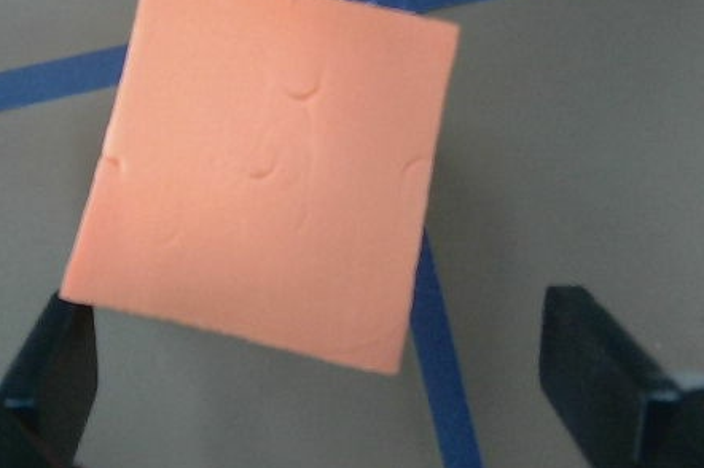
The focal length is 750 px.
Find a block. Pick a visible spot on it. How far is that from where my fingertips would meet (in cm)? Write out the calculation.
Where the fingertips would meet: pixel (316, 311), depth ≈ 15.9 cm
Block: pixel (255, 209), depth ≈ 13.1 cm
Ahead = object depth - fingertip depth = 13.1 - 15.9 = -2.8 cm
Right of the fingertips ≈ -1.3 cm
Down from the fingertips ≈ -2.5 cm
Total distance = √(ahead² + right² + down²) = √((-2.8)² + (-1.3)² + (-2.5)²) = 4.0 cm
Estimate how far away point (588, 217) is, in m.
0.204
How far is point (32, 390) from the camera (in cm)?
11.0
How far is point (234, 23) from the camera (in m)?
0.132
